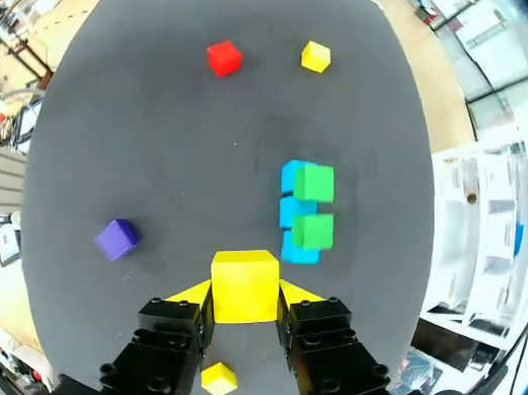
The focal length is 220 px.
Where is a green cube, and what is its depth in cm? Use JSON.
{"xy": [312, 232], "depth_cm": 17.2}
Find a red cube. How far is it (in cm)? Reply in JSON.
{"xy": [224, 57], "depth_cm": 19.9}
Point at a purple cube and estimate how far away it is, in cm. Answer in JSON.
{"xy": [116, 242], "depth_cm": 17.0}
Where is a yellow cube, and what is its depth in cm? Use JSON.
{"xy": [314, 57], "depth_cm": 22.7}
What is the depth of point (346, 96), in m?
0.255
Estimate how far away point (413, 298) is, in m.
0.265
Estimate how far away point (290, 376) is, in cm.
22.6
